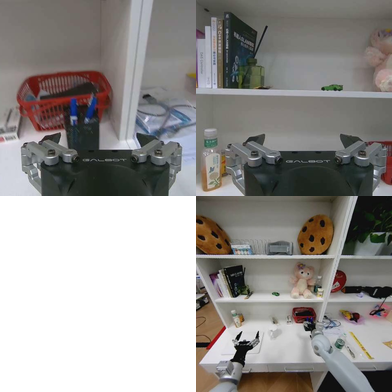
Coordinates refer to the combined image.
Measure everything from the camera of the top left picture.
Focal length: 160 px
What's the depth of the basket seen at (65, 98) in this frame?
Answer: 39.4 cm
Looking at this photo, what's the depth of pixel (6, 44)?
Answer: 47.1 cm
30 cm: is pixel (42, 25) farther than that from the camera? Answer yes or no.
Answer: yes
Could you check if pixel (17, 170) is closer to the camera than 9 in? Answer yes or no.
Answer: no
